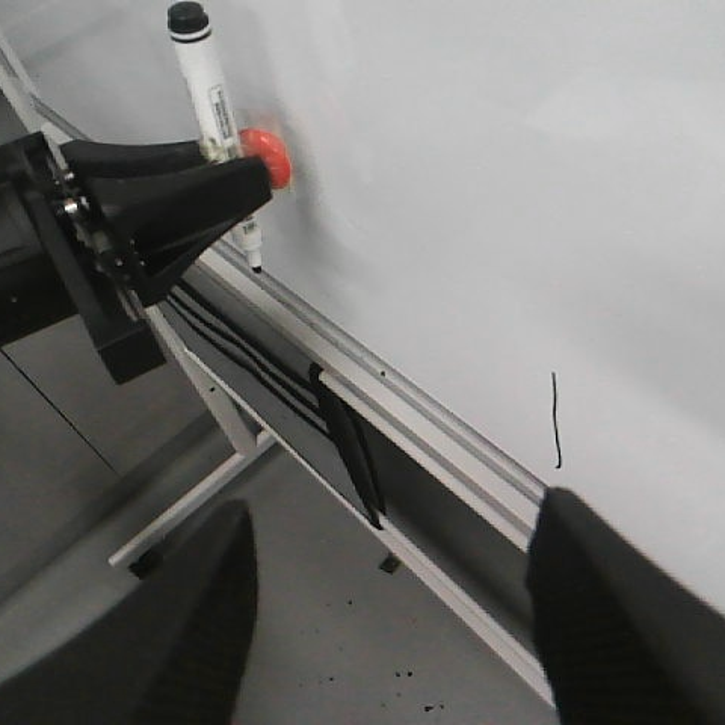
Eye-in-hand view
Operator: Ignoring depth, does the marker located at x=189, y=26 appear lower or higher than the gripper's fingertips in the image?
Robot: higher
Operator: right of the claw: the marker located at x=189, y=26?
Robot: no
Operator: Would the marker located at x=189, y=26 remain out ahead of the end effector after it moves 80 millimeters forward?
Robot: yes
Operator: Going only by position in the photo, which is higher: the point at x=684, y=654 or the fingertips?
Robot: the fingertips
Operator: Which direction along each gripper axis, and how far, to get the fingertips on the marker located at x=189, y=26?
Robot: left by 71 millimeters / up by 84 millimeters / forward by 184 millimeters
